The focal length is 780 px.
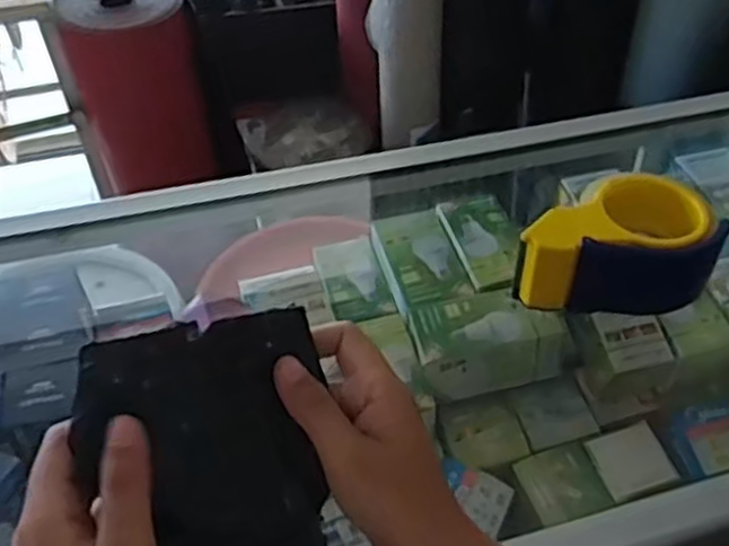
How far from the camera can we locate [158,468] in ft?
1.092

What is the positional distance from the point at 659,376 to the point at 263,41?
1.271 m

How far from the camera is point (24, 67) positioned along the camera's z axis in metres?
2.017

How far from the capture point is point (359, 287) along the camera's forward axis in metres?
0.699

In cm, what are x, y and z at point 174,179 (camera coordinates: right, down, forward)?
(-35.7, -17.6, 154.0)

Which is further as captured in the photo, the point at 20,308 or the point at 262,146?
the point at 262,146

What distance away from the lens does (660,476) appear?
1.960ft

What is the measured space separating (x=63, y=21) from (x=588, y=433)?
1129 mm

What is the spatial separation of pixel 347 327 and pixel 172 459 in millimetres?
96

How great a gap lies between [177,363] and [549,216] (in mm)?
287

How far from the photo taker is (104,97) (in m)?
1.426

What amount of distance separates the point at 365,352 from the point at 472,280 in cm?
32.2

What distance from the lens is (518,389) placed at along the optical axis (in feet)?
2.160

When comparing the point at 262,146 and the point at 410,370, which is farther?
the point at 262,146

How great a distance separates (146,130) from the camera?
1479 millimetres

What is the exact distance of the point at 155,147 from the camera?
1.503 metres

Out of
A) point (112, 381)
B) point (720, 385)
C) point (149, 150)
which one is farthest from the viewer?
point (149, 150)

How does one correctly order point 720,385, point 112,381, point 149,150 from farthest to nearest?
1. point 149,150
2. point 720,385
3. point 112,381

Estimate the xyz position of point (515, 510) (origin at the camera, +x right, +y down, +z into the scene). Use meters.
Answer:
(0.116, 0.181, 0.583)

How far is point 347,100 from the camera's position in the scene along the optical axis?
65.98 inches

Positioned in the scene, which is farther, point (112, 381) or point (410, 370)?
point (410, 370)

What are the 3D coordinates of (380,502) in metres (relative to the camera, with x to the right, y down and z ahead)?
(0.008, 0.097, 0.329)

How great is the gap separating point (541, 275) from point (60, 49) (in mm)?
1142
